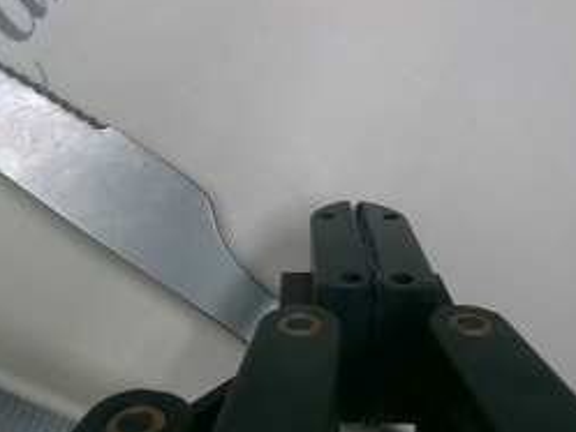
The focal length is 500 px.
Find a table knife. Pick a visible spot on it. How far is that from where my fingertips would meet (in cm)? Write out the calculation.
Where the fingertips would meet: pixel (364, 274), depth ≈ 11.2 cm
Table knife: pixel (77, 181), depth ≈ 10.2 cm
Ahead = object depth − fingertip depth = 10.2 − 11.2 = -1.0 cm
Right of the fingertips ≈ -5.9 cm
Down from the fingertips ≈ -1.9 cm
Total distance = √(ahead² + right² + down²) = √((-1.0)² + (-5.9)² + (-1.9)²) = 6.3 cm
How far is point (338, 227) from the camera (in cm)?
9.5
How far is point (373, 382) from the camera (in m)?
0.082
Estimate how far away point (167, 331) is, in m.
0.103
